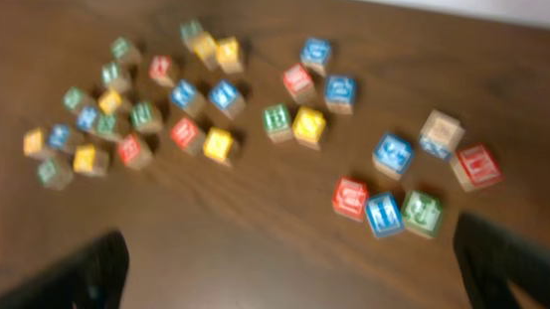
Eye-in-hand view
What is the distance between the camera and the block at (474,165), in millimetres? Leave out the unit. 319
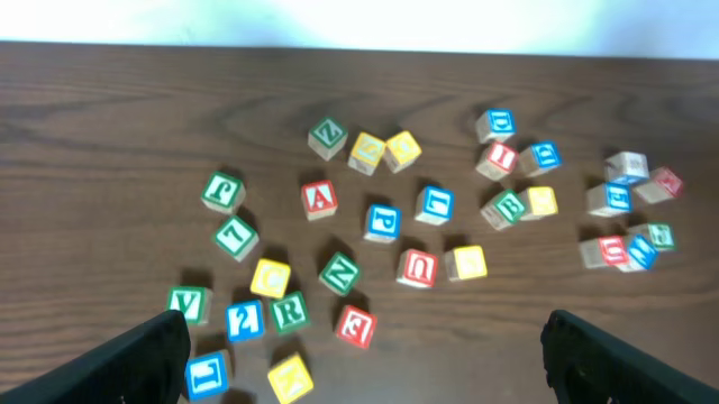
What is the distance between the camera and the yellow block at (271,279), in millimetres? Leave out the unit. 330
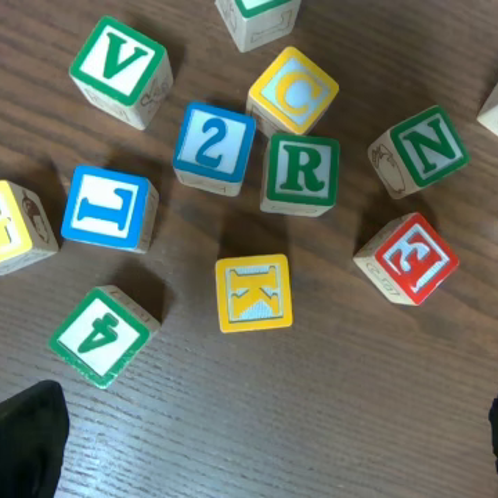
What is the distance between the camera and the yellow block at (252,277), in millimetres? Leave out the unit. 185
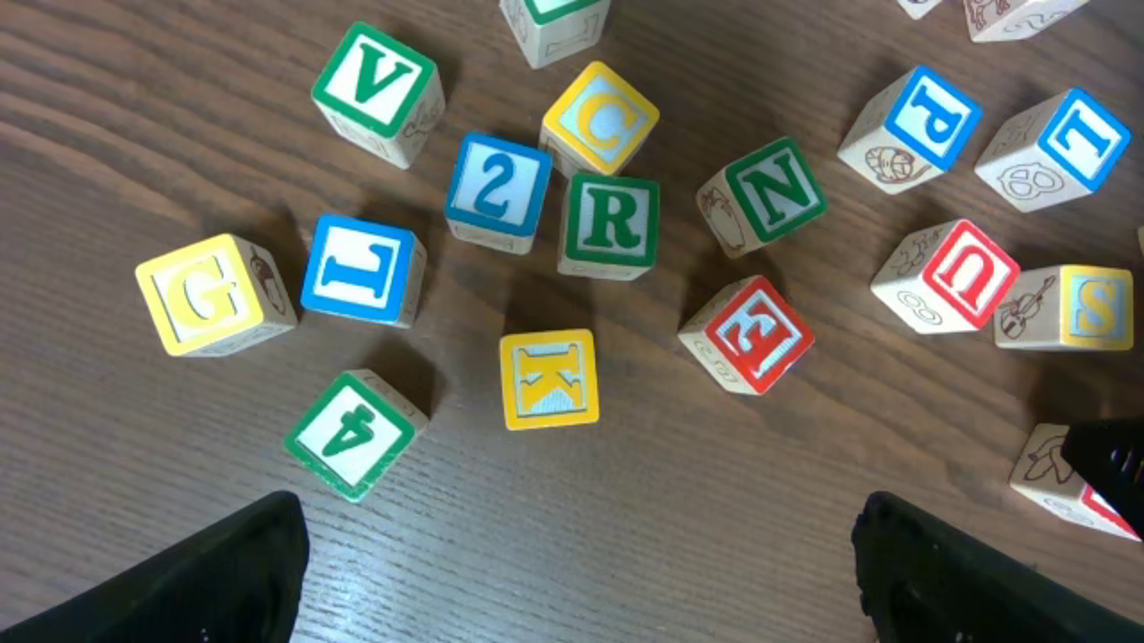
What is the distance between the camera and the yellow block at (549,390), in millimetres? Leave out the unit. 185
